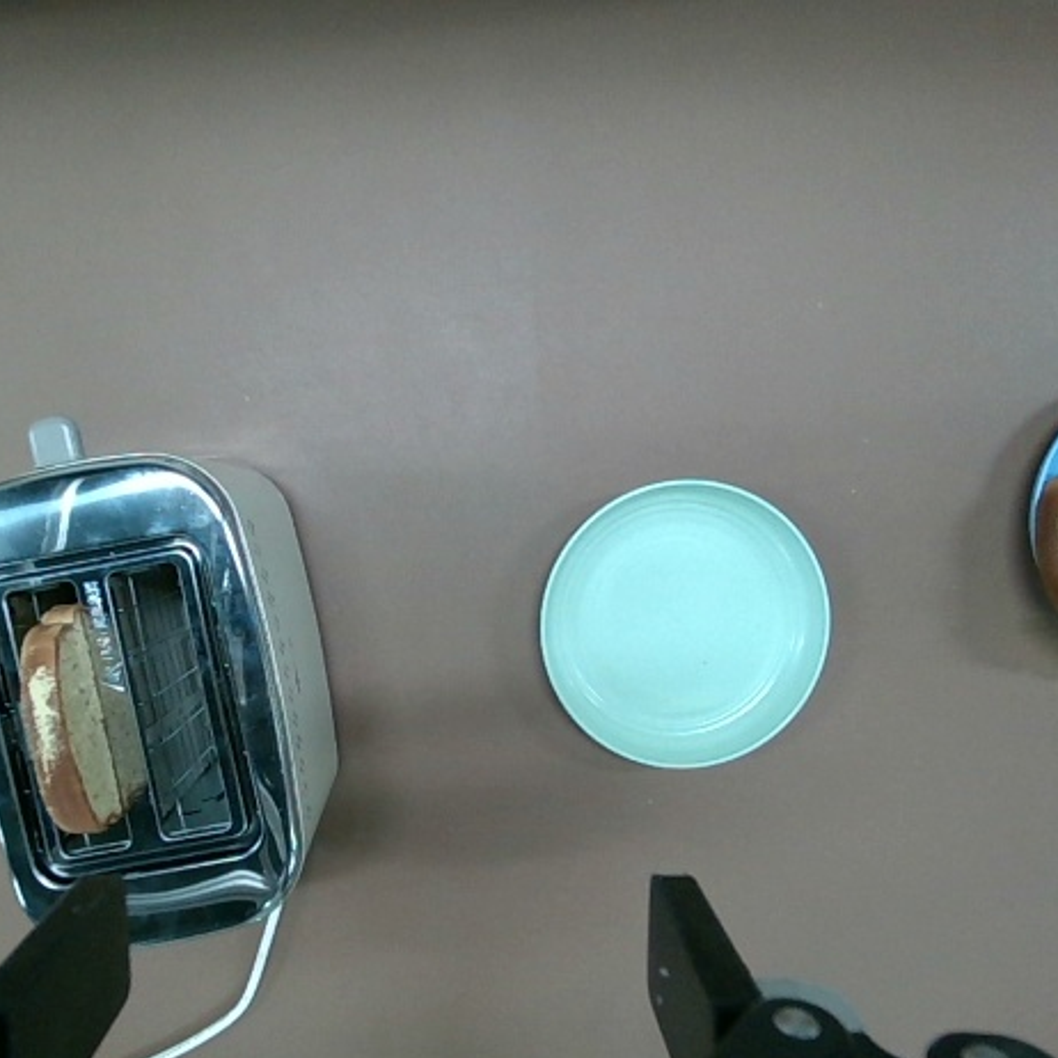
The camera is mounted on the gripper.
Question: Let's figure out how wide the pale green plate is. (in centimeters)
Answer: 19.8

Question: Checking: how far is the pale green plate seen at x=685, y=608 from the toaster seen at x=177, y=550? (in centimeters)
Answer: 35.1

